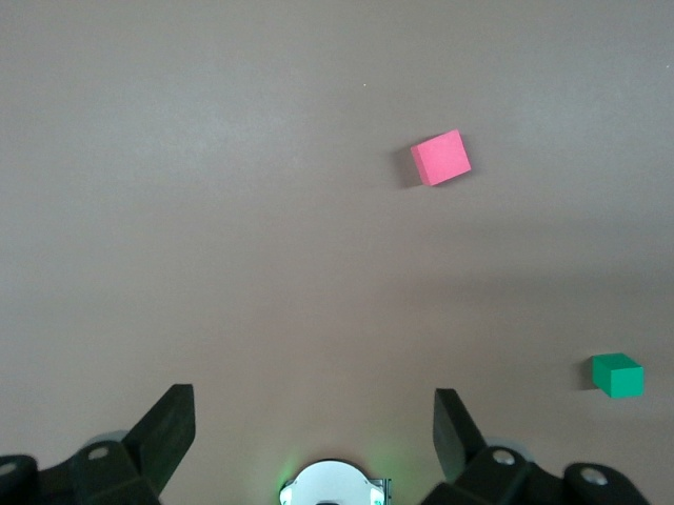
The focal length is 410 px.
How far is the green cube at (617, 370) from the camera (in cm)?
66.7
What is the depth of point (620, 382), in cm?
63.2
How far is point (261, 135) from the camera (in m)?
0.617
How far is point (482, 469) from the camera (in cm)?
10.0
